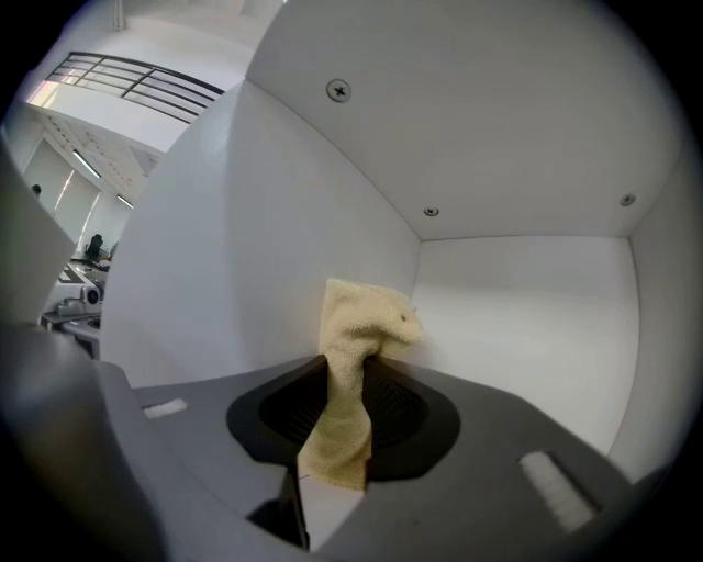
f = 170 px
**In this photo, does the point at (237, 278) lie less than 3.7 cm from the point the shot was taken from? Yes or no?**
no

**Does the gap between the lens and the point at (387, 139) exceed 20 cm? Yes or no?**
no

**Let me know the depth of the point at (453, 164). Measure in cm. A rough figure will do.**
9

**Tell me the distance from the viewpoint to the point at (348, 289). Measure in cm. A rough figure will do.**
10

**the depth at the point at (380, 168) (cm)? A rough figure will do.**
12

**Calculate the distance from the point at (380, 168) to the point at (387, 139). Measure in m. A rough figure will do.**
0.03

